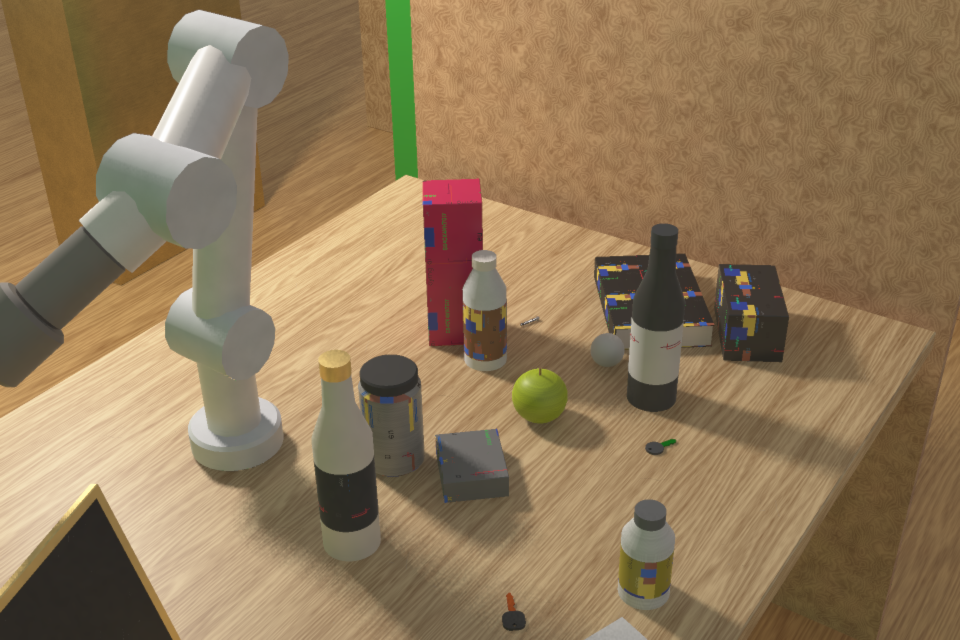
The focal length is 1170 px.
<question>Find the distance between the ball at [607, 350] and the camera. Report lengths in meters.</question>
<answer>Approx. 1.46 m</answer>
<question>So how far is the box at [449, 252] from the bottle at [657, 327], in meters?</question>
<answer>Approx. 0.28 m</answer>
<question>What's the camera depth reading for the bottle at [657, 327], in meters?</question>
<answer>Approx. 1.34 m</answer>
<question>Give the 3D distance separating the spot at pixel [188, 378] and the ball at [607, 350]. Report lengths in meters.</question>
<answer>Approx. 0.53 m</answer>
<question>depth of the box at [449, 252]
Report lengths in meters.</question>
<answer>Approx. 1.46 m</answer>
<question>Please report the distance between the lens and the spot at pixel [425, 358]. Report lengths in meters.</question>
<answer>Approx. 1.51 m</answer>
